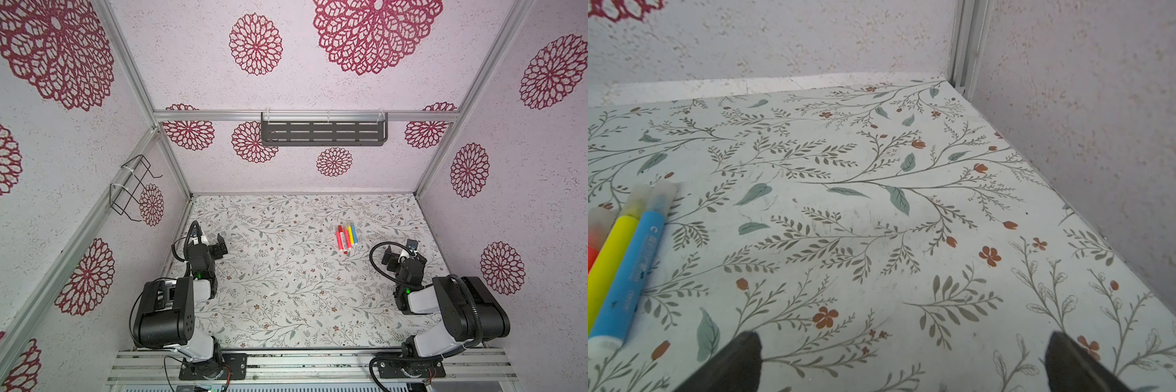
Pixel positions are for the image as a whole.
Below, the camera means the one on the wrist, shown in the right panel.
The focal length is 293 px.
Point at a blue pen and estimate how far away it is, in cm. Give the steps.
Position in the image: (625, 277)
Endpoints: (598, 357), (671, 185)
Size in pixels = √((671 - 598)² + (357 - 185)²) = 187 px
Real size ≈ 12.7 cm
Depth = focal length · real size / size in pixels = 293 · 12.7 / 187 = 19.9 cm
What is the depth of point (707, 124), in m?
0.340
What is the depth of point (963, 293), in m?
0.204
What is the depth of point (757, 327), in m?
0.181
